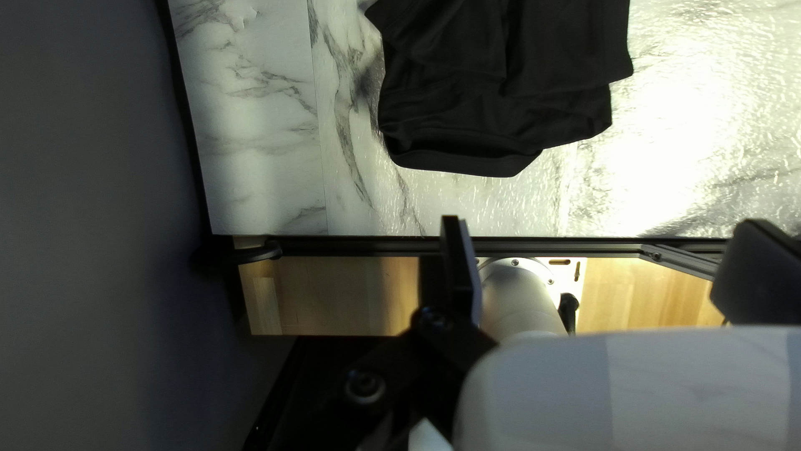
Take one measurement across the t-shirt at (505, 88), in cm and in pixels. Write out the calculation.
True size ≈ 24.8 cm
Opposite edges: (381, 88), (608, 88)
Apparent size = 608 - 381 = 227 px
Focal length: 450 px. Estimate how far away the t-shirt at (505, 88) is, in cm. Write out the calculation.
Depth = focal length × true size / apparent size = 450 × 24.8 / 227 = 49.2 cm
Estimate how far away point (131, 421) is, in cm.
48.3
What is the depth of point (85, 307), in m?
0.421
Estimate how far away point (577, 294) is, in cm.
61.5
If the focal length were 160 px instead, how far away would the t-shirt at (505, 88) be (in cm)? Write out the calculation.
Depth = focal length × true size / apparent size = 160 × 24.8 / 227 = 17.5 cm
